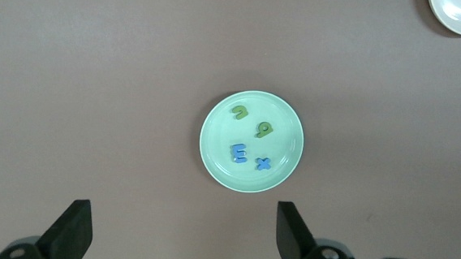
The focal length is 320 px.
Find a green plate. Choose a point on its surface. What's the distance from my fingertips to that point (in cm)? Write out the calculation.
Where the fingertips would meet: pixel (184, 219), depth ≈ 16.4 cm
Green plate: pixel (252, 136), depth ≈ 62.0 cm
Forward = object depth - fingertip depth = 62.0 - 16.4 = 45.6 cm
Right of the fingertips ≈ 10.7 cm
Down from the fingertips ≈ 1.0 cm
Distance = √(forward² + right² + down²) = √(45.6² + 10.7² + 1.0²) = 46.8 cm
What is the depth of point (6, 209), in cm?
62.2
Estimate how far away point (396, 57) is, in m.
0.617
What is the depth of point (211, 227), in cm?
64.6
